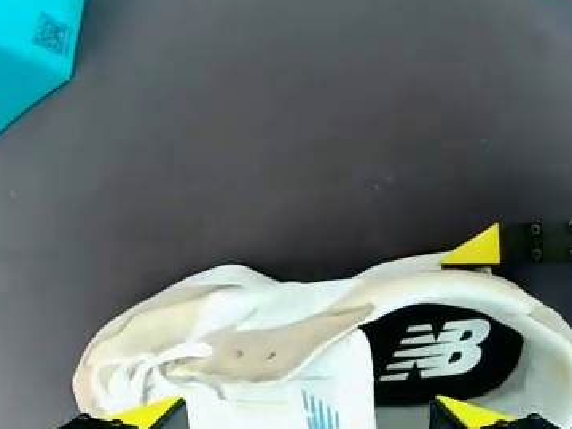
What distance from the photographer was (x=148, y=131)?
0.774ft

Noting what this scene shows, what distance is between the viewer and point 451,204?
0.616 feet

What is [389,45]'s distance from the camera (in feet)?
0.660

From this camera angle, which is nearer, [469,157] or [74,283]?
[469,157]

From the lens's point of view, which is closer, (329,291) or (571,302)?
(329,291)

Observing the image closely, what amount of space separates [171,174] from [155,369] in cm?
14.0

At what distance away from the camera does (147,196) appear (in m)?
0.233

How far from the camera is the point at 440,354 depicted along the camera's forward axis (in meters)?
0.148

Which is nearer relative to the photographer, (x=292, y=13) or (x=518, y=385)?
(x=518, y=385)

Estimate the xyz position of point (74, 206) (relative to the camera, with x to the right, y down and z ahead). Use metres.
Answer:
(-0.183, -0.015, 0.251)

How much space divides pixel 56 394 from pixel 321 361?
1.073 feet

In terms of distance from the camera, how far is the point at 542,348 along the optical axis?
0.287ft

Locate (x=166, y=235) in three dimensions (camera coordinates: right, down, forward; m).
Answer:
(-0.084, 0.012, 0.227)

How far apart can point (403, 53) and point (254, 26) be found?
10.8 cm

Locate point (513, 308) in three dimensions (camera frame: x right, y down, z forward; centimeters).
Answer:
(8.2, 3.1, 9.7)

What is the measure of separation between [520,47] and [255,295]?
0.813ft

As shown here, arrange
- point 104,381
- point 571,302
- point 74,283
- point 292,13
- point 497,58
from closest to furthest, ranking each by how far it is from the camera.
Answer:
point 104,381
point 571,302
point 497,58
point 292,13
point 74,283

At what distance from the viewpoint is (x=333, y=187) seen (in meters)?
0.204

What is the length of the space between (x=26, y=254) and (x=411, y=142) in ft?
1.167

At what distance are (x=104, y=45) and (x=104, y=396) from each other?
290mm

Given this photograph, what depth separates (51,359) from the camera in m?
0.256

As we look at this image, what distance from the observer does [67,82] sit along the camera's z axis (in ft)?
0.865

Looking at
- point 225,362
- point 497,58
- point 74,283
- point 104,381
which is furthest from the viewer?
point 74,283
